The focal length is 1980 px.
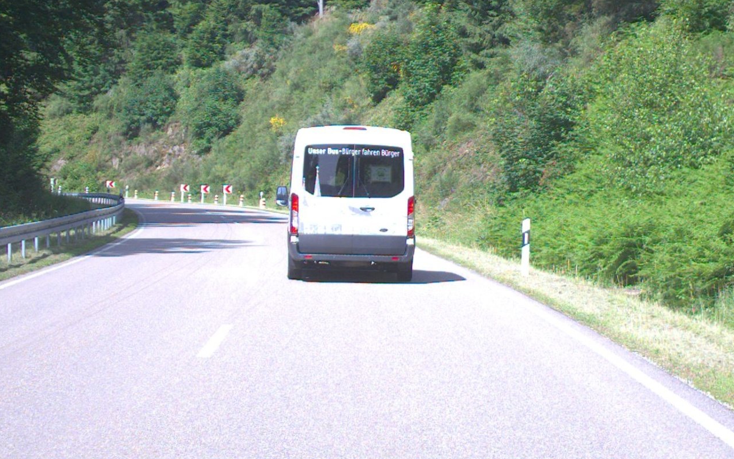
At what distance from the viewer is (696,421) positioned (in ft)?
42.8

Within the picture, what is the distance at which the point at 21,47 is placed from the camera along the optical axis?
245 feet

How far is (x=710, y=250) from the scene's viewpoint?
91.5ft

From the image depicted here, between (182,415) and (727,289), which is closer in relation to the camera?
(182,415)

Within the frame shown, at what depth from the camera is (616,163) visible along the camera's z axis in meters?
41.6

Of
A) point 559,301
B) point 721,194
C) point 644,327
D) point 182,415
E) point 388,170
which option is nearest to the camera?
point 182,415

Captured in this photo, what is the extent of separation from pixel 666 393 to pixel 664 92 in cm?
2603

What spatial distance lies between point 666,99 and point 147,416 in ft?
94.6

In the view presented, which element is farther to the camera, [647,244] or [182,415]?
[647,244]

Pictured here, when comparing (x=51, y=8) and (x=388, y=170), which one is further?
(x=51, y=8)

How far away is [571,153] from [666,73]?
12.0m

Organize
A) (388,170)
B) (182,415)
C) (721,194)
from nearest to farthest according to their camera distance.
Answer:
(182,415) → (388,170) → (721,194)

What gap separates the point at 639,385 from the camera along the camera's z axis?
1545 centimetres

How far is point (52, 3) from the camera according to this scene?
74423mm

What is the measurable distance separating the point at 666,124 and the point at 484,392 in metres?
25.2

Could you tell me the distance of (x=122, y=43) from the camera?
76.5 meters

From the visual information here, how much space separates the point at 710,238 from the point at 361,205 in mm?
5423

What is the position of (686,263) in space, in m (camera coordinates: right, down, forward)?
(4.75, 0.51, 29.29)

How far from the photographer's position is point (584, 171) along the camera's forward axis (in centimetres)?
5062

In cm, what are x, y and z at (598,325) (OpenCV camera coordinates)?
(259, 107, 2211)

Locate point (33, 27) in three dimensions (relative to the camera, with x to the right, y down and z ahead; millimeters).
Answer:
(-12042, -7256, 71896)

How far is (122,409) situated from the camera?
538 inches

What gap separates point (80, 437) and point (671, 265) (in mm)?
18977
